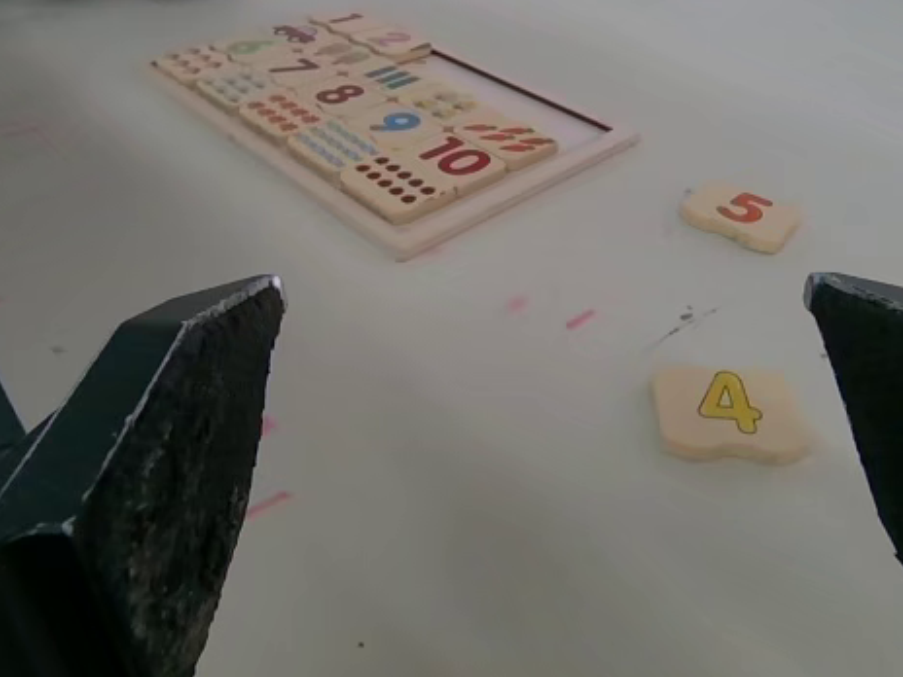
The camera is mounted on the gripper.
- Which half of the frame is the worse place to drop a tool that must not touch the tile at 717,413, right or left?
- right
- Imagine wiping the image blank with a sideways stroke beginning at the right border. Does the tile at 717,413 vanish ahead of the centre point?
- yes
